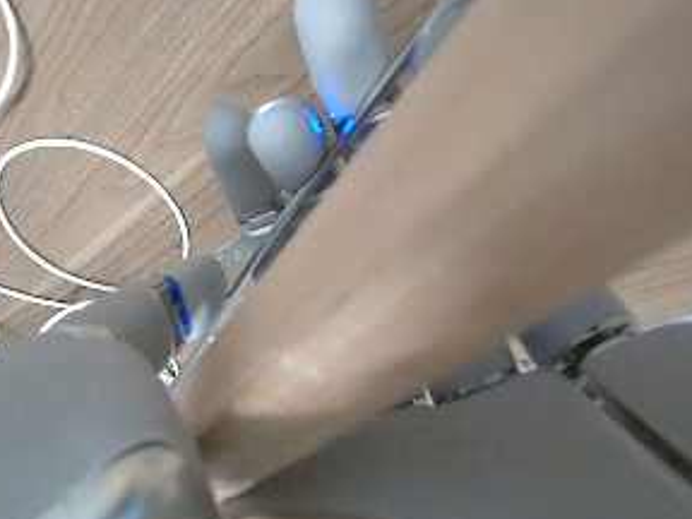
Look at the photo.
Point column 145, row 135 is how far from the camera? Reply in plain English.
It's about 0.357 m away.
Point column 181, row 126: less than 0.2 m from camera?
no
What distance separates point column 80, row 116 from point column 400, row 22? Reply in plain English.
Somewhere around 0.218 m.
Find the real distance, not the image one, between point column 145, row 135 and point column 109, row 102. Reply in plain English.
roughly 0.031 m
